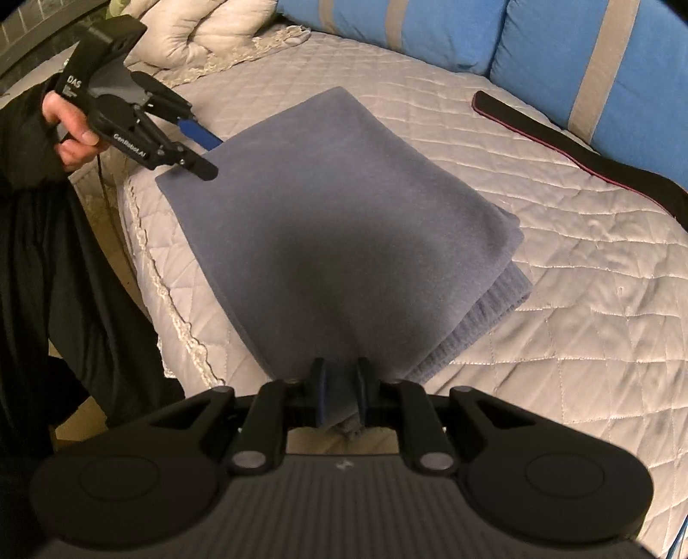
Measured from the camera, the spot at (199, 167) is 25.3 cm away.
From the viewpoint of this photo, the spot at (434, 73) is 43.2 cm away.
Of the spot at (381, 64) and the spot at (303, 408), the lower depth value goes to the spot at (303, 408).
